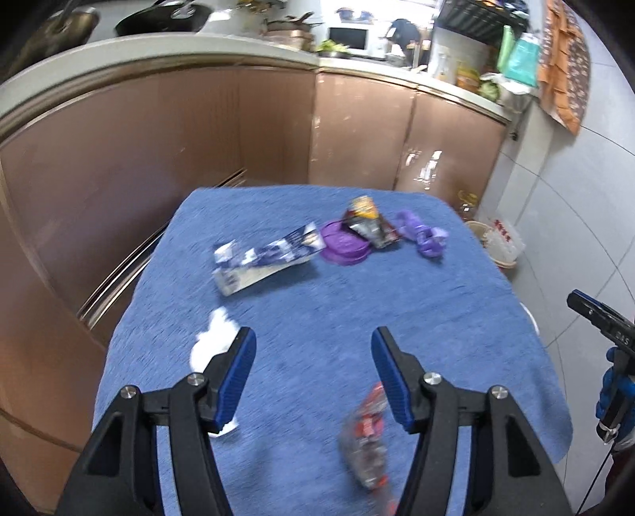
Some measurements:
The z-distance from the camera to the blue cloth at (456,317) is 0.281 m.
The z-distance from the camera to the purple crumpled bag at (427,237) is 0.359 m.
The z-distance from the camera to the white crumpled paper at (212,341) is 0.208 m.
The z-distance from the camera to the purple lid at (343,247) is 0.332 m.
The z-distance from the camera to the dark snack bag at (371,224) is 0.341 m.
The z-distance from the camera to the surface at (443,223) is 0.443 m.
